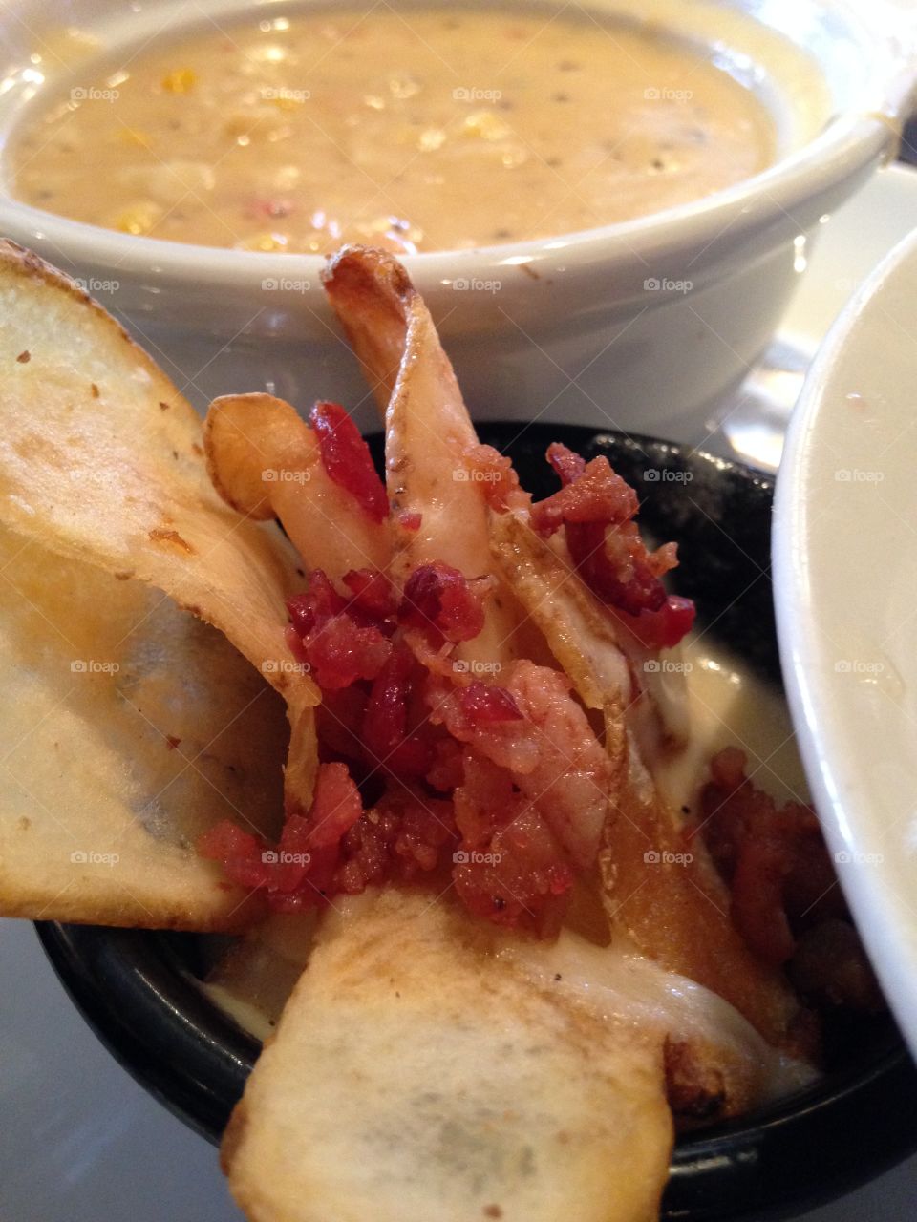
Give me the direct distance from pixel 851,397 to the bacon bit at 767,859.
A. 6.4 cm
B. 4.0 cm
B
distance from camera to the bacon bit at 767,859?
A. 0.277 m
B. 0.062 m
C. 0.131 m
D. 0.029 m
C
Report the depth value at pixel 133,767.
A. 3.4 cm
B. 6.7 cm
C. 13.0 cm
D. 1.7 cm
C
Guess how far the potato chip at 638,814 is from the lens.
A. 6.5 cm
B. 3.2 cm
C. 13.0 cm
C
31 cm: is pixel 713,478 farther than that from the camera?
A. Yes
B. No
B
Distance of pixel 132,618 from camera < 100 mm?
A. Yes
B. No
B
